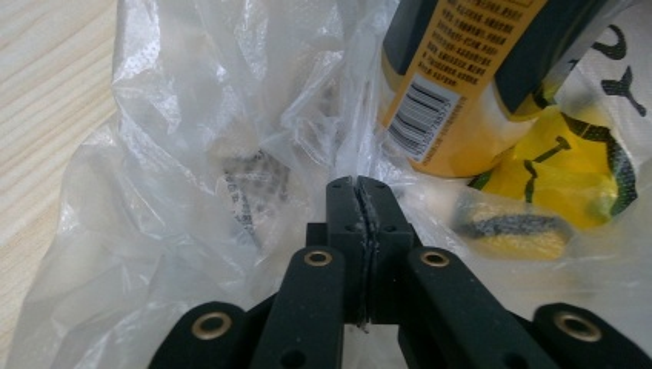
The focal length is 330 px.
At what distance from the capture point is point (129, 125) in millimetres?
114

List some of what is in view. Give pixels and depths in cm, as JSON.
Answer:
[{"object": "yellow wrapper", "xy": [568, 177], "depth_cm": 10.3}, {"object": "bottle", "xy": [462, 85], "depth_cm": 8.9}, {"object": "bag", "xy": [191, 177], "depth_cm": 10.4}]

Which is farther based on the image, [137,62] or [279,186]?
[137,62]

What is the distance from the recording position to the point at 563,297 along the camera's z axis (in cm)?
9.3

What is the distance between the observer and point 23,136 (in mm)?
126

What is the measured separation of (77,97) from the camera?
0.136 meters

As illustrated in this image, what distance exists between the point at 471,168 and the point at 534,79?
31 mm

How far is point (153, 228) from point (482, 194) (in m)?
0.094

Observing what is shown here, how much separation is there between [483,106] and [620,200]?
5.3 cm

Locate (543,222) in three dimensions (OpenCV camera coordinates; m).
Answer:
(0.066, 0.011, 0.100)

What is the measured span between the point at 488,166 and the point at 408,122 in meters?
0.032

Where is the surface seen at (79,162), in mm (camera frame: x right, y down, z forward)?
(-91, -8, 123)

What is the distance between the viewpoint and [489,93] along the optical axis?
0.290ft

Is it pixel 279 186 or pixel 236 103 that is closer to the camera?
pixel 279 186

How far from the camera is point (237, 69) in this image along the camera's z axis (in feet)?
0.454

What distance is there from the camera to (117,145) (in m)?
0.109

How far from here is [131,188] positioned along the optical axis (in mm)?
99

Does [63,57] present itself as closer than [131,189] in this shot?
No
